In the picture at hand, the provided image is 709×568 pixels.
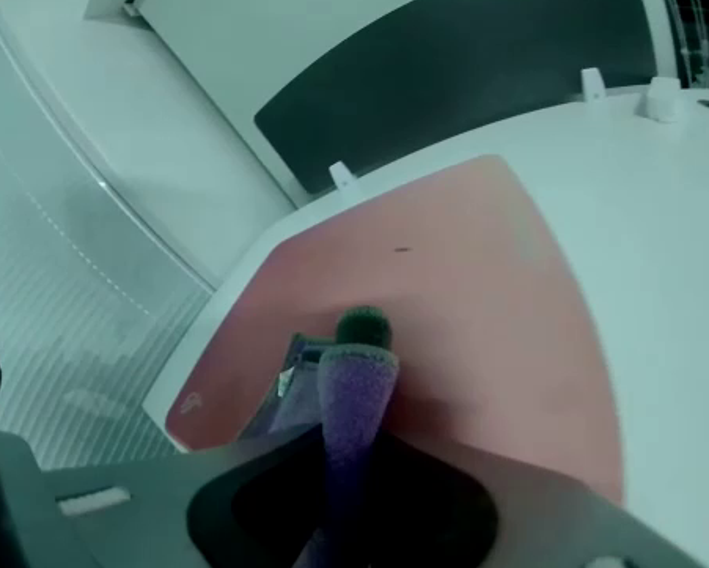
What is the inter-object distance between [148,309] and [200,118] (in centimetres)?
61.4

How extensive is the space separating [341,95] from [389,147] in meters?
0.145

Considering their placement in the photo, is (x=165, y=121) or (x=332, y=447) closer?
(x=332, y=447)

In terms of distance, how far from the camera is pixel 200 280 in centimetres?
57.6

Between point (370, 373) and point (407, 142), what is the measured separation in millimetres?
515

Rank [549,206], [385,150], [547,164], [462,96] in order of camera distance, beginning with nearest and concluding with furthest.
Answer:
[549,206] < [547,164] < [462,96] < [385,150]

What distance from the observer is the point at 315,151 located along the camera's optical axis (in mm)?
520

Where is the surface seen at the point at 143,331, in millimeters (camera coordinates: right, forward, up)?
(-505, 450, -101)

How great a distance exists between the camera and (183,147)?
56.8 centimetres

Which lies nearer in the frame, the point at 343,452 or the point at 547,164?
the point at 343,452

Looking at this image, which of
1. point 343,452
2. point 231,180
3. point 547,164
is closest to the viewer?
point 343,452

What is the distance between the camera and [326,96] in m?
0.428

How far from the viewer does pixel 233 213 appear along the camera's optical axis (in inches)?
26.72

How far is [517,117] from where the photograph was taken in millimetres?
361

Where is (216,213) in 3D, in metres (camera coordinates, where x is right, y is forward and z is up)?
(-0.403, 0.634, 0.214)

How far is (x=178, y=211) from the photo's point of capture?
54.5cm

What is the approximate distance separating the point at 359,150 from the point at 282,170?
376 millimetres

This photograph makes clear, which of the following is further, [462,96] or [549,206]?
[462,96]

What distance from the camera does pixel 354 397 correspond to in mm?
84

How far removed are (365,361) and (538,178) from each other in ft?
0.963

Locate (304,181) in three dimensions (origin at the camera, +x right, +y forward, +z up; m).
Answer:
(-0.126, 0.580, 0.261)

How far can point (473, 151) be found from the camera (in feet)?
1.139

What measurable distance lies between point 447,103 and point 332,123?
0.235 m
